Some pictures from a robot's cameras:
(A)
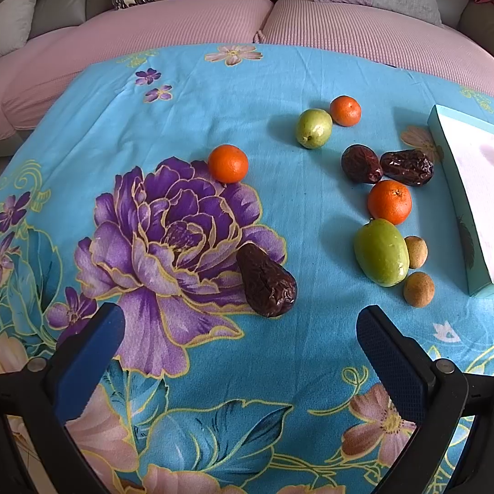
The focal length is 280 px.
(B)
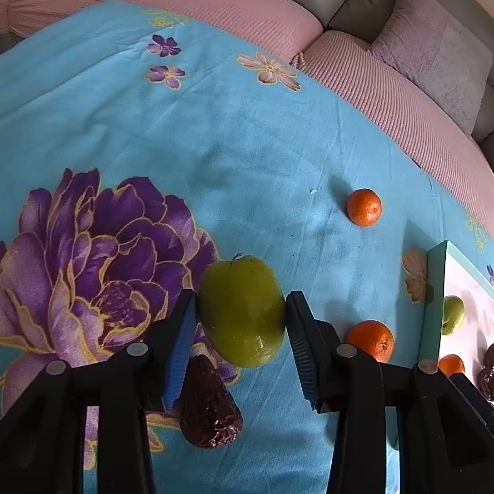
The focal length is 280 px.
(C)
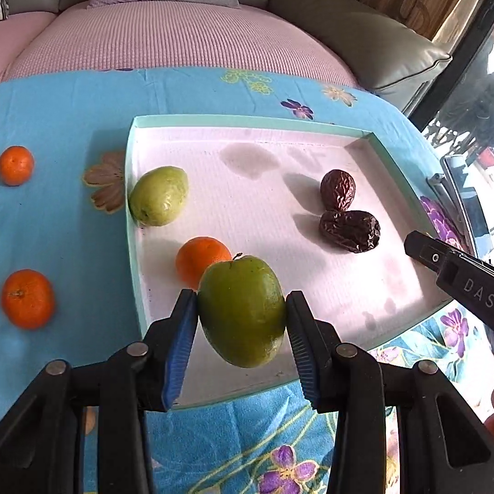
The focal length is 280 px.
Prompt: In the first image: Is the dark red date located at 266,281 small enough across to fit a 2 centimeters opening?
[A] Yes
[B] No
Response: [B]

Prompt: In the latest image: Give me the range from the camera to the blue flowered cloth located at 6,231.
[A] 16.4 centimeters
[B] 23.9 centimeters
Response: [A]

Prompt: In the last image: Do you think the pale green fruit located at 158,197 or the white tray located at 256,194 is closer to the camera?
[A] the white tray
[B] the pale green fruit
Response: [B]

